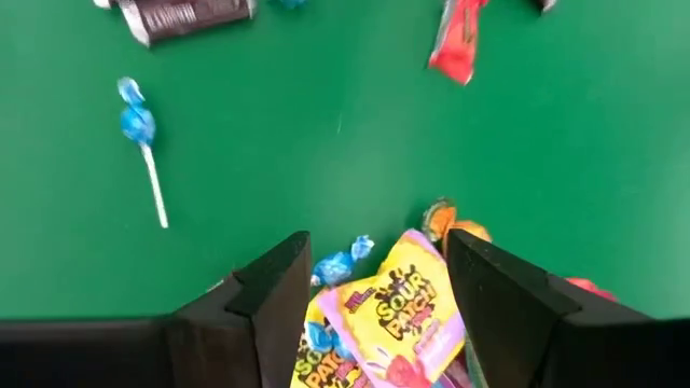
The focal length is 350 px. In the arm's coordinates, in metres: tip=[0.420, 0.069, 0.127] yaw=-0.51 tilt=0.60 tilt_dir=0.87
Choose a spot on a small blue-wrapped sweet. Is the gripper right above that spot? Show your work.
Small blue-wrapped sweet: at (334, 268)
Where the gripper would land: (337, 264)
Offset right in the picture ~ -0.002 m
Offset up in the picture ~ -0.002 m
Picture right, in the arm's axes = (cos(yaw), sin(yaw)) = (cos(-0.51), sin(-0.51)) = (0.873, -0.488)
Picture up, in the arm's axes = (-sin(yaw), cos(yaw)) = (0.488, 0.873)
Move = offset right * picture right + offset up * picture up = -0.002 * (0.873, -0.488) + (-0.002) * (0.488, 0.873) = (-0.003, -0.001) m
New position = tip + move = (0.420, 0.069) + (-0.003, -0.001) = (0.417, 0.068) m
Length of the move = sqrt((-0.003)**2 + (-0.001)**2) = 0.003 m
Lined up (within 0.02 m)? 0.003 < 0.02, so yes
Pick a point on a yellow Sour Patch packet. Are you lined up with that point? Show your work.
Yellow Sour Patch packet: at (391, 313)
Where the gripper would land: (337, 264)
Offset right in the picture ~ 0.030 m
Offset up in the picture ~ -0.028 m
Picture right, in the arm's axes = (cos(yaw), sin(yaw)) = (cos(-0.51), sin(-0.51)) = (0.873, -0.488)
Picture up, in the arm's axes = (-sin(yaw), cos(yaw)) = (0.488, 0.873)
Move = offset right * picture right + offset up * picture up = 0.030 * (0.873, -0.488) + (-0.028) * (0.488, 0.873) = (0.013, -0.039) m
New position = tip + move = (0.420, 0.069) + (0.013, -0.039) = (0.433, 0.030) m
Length of the move = sqrt(0.013**2 + (-0.039)**2) = 0.041 m
Lined up (within 0.02 m)? 0.041 >= 0.02, so no
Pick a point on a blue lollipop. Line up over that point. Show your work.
Blue lollipop: at (137, 123)
Where the gripper would land: (337, 264)
Offset right in the picture ~ -0.123 m
Offset up in the picture ~ 0.083 m
Picture right, in the arm's axes = (cos(yaw), sin(yaw)) = (cos(-0.51), sin(-0.51)) = (0.873, -0.488)
Picture up, in the arm's axes = (-sin(yaw), cos(yaw)) = (0.488, 0.873)
Move = offset right * picture right + offset up * picture up = -0.123 * (0.873, -0.488) + 0.083 * (0.488, 0.873) = (-0.067, 0.132) m
New position = tip + move = (0.420, 0.069) + (-0.067, 0.132) = (0.353, 0.201) m
Length of the move = sqrt((-0.067)**2 + 0.132**2) = 0.148 m
Already lined up (within 0.02 m)? 0.148 >= 0.02, so no
